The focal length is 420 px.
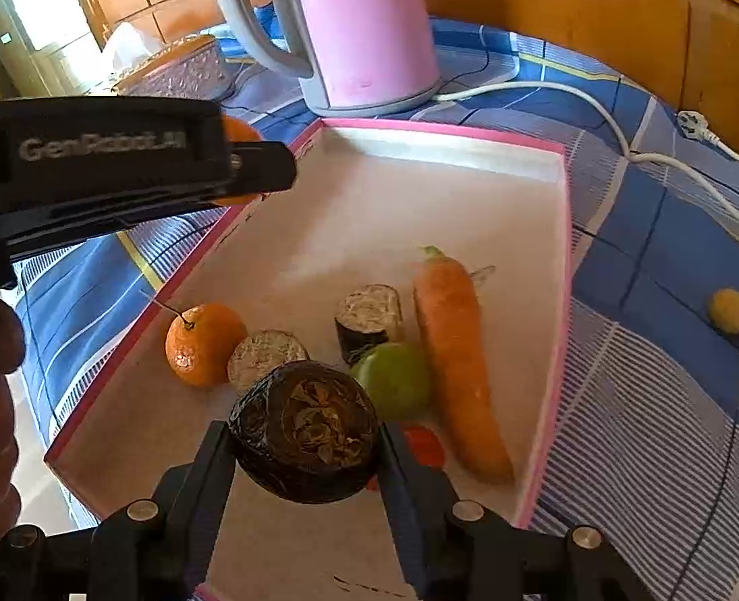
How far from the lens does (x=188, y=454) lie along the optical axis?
162 millimetres

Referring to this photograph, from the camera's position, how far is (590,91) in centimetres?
34.8

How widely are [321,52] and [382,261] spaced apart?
213 mm

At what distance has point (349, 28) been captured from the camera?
291 mm

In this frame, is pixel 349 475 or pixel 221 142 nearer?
pixel 221 142

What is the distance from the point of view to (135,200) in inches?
2.62

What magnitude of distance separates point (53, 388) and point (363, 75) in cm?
34.1

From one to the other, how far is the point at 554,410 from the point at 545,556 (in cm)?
7.4

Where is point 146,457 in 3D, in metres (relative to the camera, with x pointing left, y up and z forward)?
(0.101, -0.073, 0.161)

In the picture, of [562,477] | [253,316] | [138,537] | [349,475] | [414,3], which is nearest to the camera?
[138,537]

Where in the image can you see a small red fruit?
(424, 447)

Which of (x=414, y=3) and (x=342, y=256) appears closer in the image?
(x=342, y=256)

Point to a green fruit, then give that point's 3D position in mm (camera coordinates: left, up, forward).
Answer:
[397, 379], at (-11, -28, 148)

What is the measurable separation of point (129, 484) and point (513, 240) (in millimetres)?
236

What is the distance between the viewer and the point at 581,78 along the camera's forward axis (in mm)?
358

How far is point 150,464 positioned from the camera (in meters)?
0.159

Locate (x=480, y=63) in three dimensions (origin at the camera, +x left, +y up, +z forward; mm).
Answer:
(-139, 274, 418)

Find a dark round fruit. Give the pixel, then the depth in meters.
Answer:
(306, 431), 0.102 meters

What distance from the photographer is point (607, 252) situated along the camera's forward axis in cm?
21.9

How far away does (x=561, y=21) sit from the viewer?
1.130 ft

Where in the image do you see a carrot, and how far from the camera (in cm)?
[458, 349], 15.8 cm
